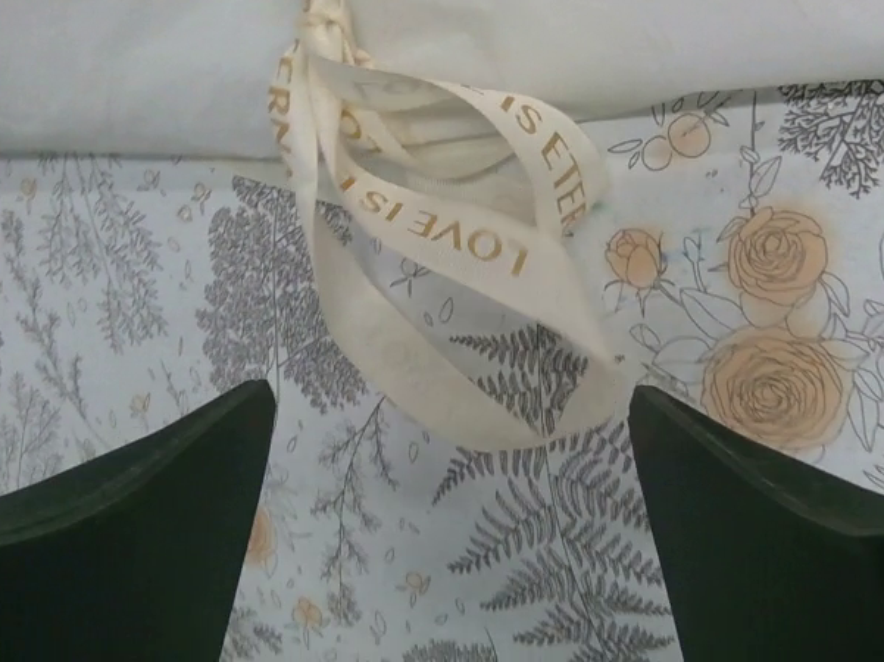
Prompt: how far is the paper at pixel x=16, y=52 away from the gripper tips
A: 7.8 in B: 15.6 in C: 31.0 in
Response: A

Prompt: Tool tip moves 6 in along its heading. Still short of the cream ribbon afterwards?
A: No B: Yes
Response: A

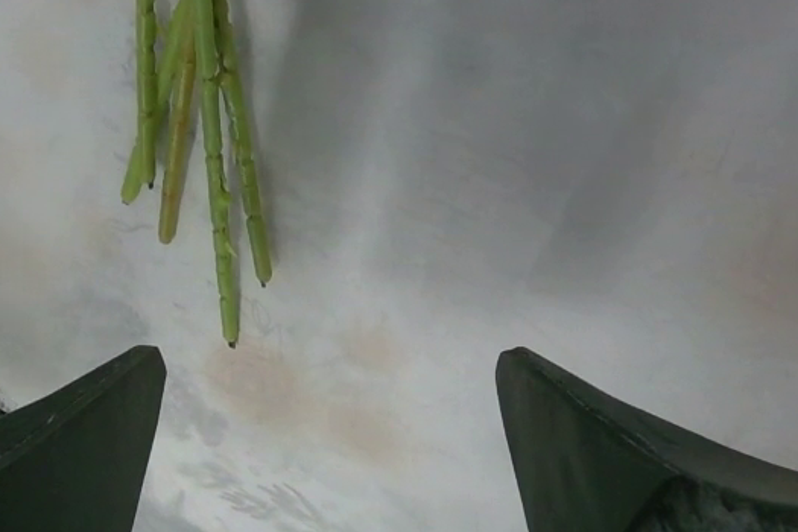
Prompt: how far is the stem at pixel x=207, y=96 away from the gripper tips
A: 11.0 in B: 3.1 in C: 5.8 in D: 20.6 in
Response: B

